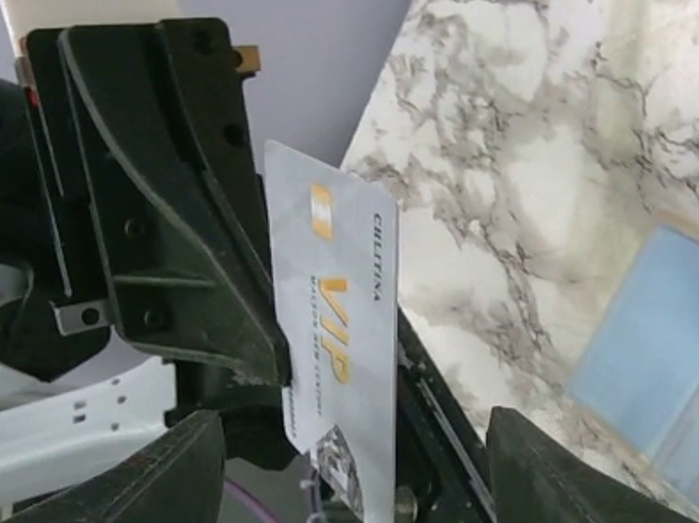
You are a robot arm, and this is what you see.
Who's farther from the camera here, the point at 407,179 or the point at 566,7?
point at 407,179
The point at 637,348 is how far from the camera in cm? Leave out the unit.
31.5
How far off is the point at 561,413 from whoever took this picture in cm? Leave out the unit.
35.8
